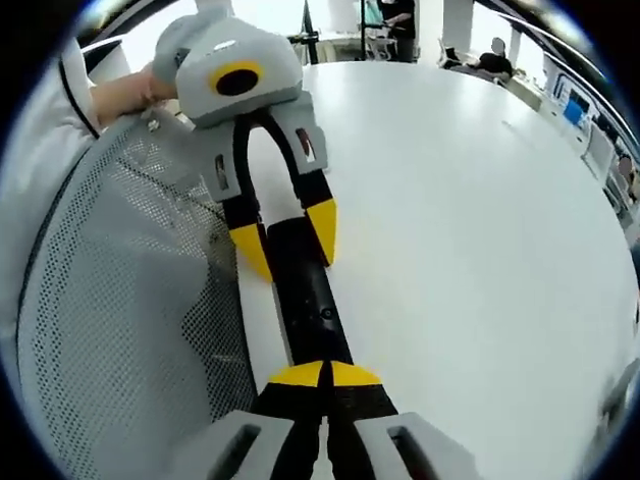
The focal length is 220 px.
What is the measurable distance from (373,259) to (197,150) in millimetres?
161

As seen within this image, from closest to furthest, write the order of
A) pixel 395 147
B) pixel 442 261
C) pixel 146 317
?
pixel 146 317 → pixel 442 261 → pixel 395 147

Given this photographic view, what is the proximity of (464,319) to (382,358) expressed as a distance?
74mm

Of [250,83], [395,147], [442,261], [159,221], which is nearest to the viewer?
[250,83]

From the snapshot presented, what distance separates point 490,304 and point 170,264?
11.81 inches

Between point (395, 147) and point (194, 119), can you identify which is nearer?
point (194, 119)

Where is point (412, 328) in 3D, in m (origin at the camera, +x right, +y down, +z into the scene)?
(0.067, 0.064, 0.137)

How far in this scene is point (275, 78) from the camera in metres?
0.098

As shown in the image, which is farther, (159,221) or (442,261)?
(159,221)

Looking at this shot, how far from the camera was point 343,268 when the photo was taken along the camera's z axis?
167 millimetres

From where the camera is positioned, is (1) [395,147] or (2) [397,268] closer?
(2) [397,268]

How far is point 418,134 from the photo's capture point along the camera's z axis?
26.0 cm

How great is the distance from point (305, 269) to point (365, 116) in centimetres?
26.8

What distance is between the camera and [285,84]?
0.105m

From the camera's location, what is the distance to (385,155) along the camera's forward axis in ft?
0.772

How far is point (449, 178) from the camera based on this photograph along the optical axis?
0.688 ft

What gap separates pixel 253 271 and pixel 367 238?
9.9 centimetres

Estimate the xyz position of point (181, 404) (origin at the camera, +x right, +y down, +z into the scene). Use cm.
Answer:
(-10.1, 11.5, 9.6)

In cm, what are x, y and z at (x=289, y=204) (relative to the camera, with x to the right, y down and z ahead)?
(-2.9, -3.5, 20.7)

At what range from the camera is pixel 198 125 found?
0.383ft

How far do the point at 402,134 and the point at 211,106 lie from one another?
0.250 meters

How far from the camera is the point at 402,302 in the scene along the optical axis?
0.148 m

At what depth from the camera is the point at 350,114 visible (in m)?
0.298
